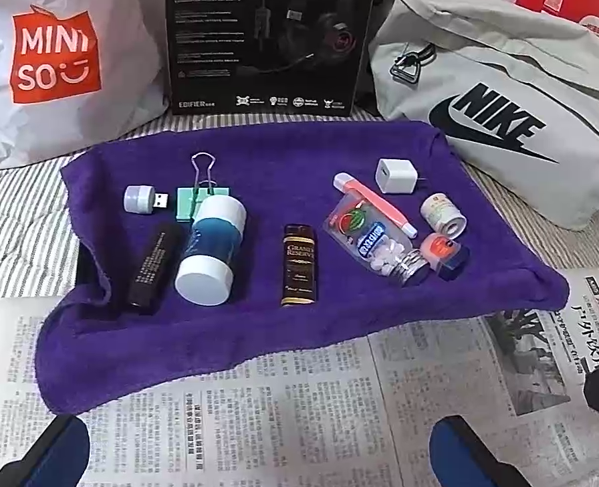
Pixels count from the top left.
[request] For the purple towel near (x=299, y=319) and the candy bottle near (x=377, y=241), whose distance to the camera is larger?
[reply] The candy bottle
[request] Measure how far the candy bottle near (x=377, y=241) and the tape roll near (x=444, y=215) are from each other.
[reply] 7.7 cm
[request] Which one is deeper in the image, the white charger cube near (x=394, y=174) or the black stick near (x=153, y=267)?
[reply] The white charger cube
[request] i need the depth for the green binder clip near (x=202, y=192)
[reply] 31.5 cm
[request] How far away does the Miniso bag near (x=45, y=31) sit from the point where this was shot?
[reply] 26.3 cm
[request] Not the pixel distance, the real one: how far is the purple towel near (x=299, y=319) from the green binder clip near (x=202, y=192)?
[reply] 14.0 cm
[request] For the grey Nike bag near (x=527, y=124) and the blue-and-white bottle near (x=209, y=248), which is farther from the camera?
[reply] The grey Nike bag
